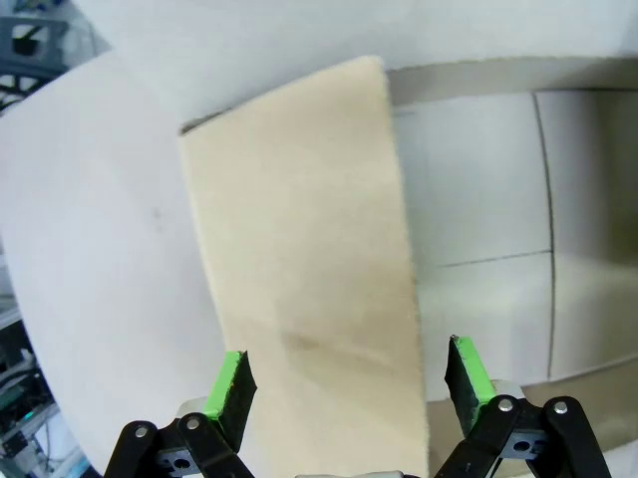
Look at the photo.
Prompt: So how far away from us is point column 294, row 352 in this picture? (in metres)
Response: 0.159 metres from the camera.

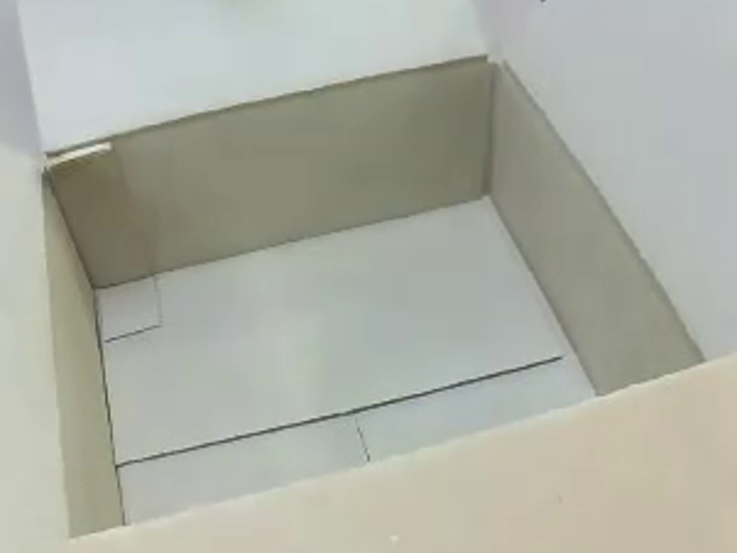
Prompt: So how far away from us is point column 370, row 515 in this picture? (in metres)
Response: 0.246 metres from the camera.

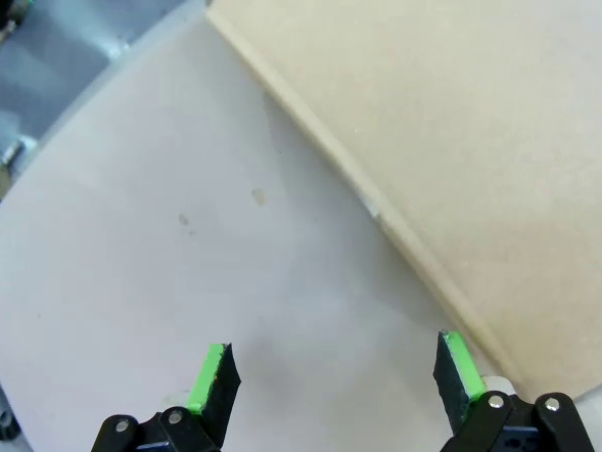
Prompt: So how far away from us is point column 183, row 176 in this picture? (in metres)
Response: 0.269 metres from the camera.

